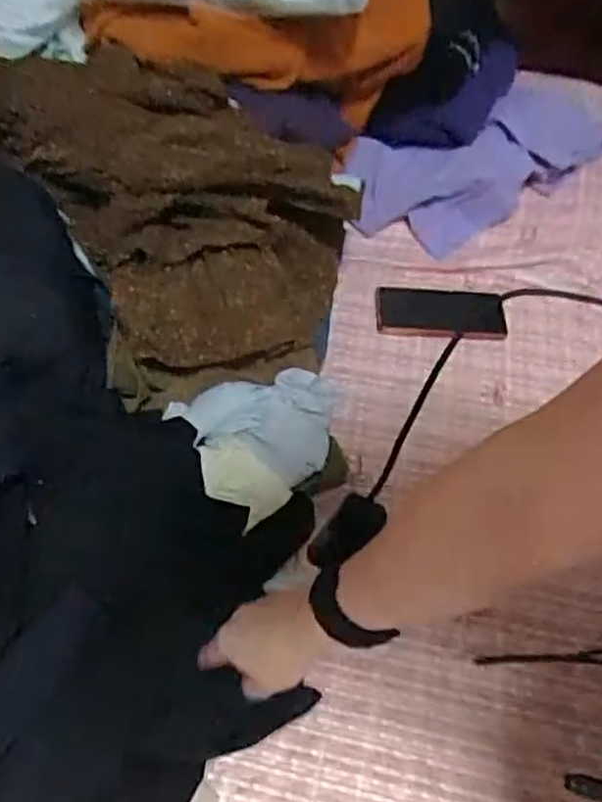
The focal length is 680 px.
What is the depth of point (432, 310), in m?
0.879
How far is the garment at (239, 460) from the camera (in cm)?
72.7
